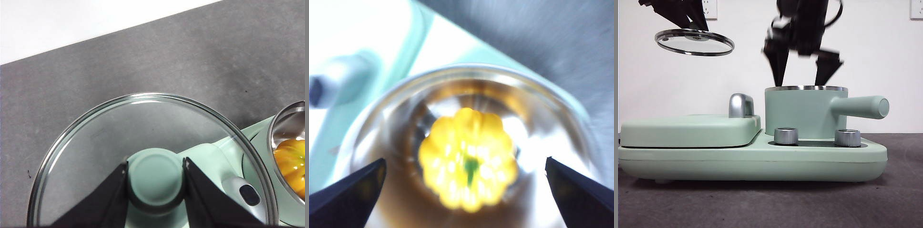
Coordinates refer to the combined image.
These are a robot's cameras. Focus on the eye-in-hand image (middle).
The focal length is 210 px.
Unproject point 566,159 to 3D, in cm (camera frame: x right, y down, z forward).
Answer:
(7.0, 3.2, 15.0)

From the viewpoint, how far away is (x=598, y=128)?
25.7 cm

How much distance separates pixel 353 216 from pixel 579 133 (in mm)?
121

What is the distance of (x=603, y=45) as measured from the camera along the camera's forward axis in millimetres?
238

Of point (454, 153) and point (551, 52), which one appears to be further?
point (551, 52)

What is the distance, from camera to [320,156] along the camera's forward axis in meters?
0.170

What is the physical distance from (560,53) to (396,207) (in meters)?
0.228

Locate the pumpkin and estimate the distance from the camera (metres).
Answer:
[468, 163], 0.155 metres

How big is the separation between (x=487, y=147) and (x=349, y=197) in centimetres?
9.1

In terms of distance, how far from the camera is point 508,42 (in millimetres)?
241

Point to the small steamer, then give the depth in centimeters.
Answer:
(394, 122), 17.7 centimeters

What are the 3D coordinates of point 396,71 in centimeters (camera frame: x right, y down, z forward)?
(-6.5, -4.0, 20.3)

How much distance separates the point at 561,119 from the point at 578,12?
167mm

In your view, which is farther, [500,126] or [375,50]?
[375,50]

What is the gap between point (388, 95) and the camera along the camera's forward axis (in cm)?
16.3

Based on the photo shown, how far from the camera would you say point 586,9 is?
0.759 ft

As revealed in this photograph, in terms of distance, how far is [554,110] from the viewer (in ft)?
0.411

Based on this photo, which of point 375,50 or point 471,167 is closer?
point 471,167

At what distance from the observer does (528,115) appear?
17.2 cm
